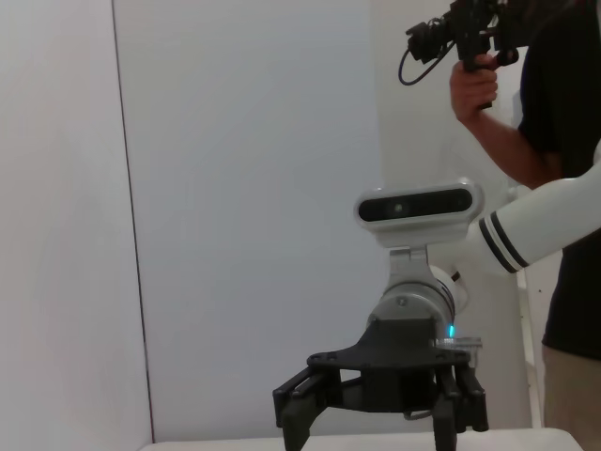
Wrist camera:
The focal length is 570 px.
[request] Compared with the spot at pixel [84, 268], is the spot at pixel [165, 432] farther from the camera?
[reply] yes
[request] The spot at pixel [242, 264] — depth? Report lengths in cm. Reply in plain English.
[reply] It's roughly 85.2 cm from the lens.
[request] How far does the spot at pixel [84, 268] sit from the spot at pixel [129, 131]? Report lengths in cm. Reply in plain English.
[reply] I'd say 24.4 cm.
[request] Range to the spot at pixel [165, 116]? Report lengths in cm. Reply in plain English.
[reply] Looks like 86.7 cm.
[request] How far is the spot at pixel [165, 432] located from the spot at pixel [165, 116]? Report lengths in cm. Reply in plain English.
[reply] Estimated: 47.2 cm.
